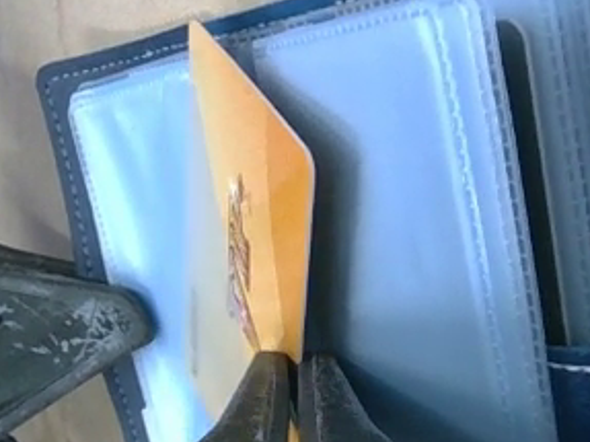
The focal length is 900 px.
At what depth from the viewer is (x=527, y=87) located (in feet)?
0.328

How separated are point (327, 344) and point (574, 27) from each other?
0.206 feet

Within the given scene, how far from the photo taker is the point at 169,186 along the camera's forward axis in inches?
7.06

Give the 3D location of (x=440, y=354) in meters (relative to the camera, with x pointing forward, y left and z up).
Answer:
(0.116, -0.019, -0.018)

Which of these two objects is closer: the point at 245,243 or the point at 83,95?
the point at 245,243

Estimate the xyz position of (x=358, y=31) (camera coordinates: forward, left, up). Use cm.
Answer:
(12.0, -0.8, 2.5)

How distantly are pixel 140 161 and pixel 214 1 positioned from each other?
3.6 cm

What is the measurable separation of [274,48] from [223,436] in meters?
0.061

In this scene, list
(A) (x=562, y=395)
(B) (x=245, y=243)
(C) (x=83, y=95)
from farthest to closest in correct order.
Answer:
1. (C) (x=83, y=95)
2. (B) (x=245, y=243)
3. (A) (x=562, y=395)

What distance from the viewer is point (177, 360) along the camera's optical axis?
0.193 metres

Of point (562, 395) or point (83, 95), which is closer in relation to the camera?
point (562, 395)

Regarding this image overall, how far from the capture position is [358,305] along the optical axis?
0.426 feet

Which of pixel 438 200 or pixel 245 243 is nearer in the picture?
pixel 438 200

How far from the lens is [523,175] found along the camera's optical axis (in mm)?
102

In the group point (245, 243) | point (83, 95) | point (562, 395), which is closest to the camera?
point (562, 395)

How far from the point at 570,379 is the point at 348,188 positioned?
42mm

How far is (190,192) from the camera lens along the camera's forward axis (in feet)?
0.563

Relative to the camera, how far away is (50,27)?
0.232m

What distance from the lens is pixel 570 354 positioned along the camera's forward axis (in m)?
0.101

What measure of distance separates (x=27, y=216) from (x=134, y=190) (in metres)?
0.111

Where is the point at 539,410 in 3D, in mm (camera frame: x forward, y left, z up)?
(105, -29, -23)

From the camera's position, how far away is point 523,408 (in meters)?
0.106

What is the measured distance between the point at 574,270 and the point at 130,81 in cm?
10.9
